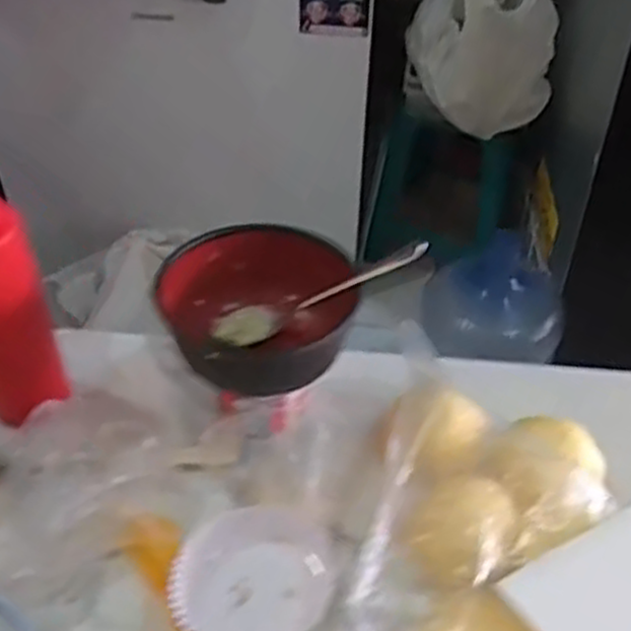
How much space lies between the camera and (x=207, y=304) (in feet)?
2.039

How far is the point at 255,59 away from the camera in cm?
154.9

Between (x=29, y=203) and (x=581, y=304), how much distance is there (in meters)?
1.133

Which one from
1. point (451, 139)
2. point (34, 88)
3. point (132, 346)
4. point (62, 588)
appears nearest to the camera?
point (62, 588)

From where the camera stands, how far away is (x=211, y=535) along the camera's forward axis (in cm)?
55.5

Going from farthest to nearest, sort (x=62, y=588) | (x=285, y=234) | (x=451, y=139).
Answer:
(x=451, y=139) → (x=285, y=234) → (x=62, y=588)

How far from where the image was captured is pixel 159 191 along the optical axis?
170.5 cm

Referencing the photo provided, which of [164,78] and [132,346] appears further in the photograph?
[164,78]

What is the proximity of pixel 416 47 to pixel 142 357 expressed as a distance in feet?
3.687

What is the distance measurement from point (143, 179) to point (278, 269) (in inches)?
44.37

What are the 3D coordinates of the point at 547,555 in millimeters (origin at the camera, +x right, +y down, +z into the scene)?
(148, 153, 516)

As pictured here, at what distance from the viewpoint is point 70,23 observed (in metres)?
1.467

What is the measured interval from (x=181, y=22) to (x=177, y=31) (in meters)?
0.021

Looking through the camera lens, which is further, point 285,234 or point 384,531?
point 285,234

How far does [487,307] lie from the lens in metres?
1.454

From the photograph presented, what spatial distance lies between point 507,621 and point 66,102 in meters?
1.375

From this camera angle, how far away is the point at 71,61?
4.979ft

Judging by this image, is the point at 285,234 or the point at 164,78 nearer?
the point at 285,234

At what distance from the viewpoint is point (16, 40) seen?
1.458 m

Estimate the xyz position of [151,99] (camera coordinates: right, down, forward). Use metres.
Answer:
(-0.320, -0.422, 1.598)

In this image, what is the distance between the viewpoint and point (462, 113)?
153.9 cm

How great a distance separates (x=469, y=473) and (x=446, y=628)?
0.113 meters

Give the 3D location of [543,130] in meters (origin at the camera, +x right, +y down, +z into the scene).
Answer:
(0.475, -0.387, 1.675)
